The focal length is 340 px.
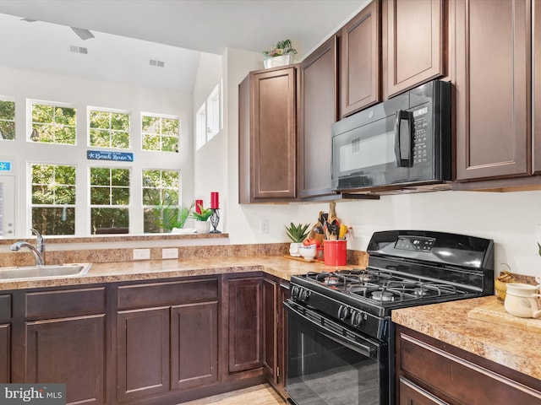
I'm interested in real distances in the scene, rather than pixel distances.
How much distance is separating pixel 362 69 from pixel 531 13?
845mm

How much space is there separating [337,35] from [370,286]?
59.6 inches

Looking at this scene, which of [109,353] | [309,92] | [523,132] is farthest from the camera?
[309,92]

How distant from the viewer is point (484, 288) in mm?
1525

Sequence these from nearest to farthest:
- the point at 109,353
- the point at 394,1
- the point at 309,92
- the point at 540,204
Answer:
1. the point at 540,204
2. the point at 394,1
3. the point at 109,353
4. the point at 309,92

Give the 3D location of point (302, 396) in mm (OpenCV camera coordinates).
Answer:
(172, 1057, 1862)

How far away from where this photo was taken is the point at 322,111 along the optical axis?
227cm

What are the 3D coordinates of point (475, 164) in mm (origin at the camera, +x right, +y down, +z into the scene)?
(780, -146, 1306)

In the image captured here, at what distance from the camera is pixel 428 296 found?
145cm

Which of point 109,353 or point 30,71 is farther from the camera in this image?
point 30,71

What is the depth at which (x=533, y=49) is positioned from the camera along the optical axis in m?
1.11

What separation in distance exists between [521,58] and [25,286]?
2452 millimetres

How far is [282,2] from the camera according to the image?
7.73 ft

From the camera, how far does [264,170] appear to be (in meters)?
2.67

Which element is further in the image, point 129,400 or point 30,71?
point 30,71

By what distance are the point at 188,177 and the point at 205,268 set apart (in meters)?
5.09

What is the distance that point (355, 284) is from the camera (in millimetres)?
1707

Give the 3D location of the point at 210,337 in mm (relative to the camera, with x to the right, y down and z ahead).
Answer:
(-402, 896, 2281)

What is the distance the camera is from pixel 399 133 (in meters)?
1.51

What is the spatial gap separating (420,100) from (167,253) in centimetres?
206

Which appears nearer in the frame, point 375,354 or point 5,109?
point 375,354

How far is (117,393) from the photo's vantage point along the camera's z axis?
204 centimetres

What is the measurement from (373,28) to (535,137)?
1.03m
